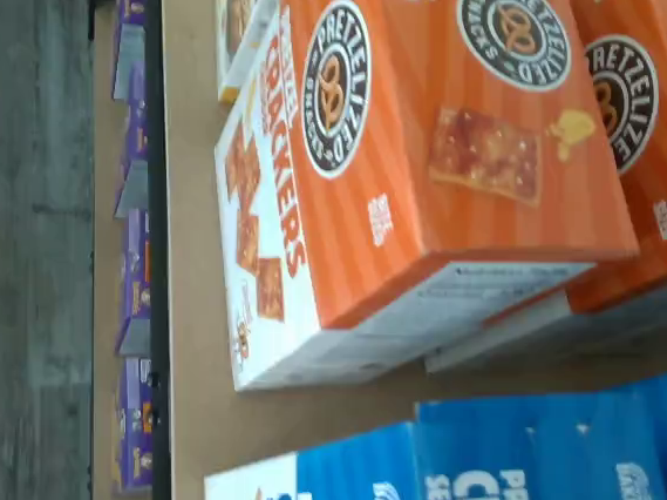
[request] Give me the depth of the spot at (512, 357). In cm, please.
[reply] 38 cm.
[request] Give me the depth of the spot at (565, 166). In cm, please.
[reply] 20 cm.
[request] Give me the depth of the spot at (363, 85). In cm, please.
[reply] 21 cm.
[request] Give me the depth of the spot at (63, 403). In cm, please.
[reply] 101 cm.
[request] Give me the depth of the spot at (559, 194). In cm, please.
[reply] 20 cm.
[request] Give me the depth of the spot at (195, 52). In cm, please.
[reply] 43 cm.
